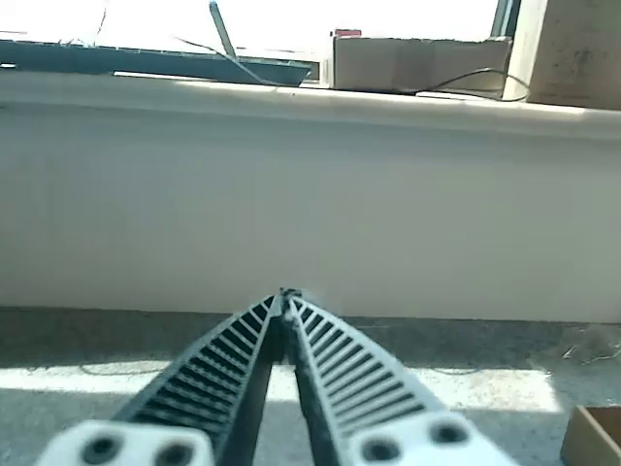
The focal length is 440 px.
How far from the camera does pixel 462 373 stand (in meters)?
0.445

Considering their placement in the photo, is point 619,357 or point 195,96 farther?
point 619,357

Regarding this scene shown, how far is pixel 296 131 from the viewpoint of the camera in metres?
0.464

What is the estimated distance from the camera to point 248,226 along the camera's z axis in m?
0.498

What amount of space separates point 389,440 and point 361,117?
0.402 meters

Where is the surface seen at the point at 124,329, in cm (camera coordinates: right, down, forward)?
(-20.6, 10.7, 48.4)

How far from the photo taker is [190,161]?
46.9cm

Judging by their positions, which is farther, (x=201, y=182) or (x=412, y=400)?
(x=201, y=182)

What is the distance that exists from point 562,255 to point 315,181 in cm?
31.4

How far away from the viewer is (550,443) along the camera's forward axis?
362 mm

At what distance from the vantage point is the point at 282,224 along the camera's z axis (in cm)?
49.9

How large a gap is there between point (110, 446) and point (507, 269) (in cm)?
53.8

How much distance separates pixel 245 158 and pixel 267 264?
0.415ft

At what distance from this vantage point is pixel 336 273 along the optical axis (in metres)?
0.524

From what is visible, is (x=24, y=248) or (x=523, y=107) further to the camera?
(x=24, y=248)

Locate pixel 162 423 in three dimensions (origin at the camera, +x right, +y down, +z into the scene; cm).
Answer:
(-2.7, 3.5, 8.0)

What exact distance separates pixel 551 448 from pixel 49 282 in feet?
1.755

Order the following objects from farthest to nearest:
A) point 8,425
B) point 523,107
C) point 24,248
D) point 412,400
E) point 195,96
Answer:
point 24,248
point 523,107
point 195,96
point 8,425
point 412,400

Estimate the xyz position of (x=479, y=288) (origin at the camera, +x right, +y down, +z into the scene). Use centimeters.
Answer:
(20.8, 6.9, 54.1)

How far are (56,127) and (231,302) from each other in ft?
0.868

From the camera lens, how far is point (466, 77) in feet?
1.527

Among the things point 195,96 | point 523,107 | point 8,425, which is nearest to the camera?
point 8,425

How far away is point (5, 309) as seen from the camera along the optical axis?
1.674 feet
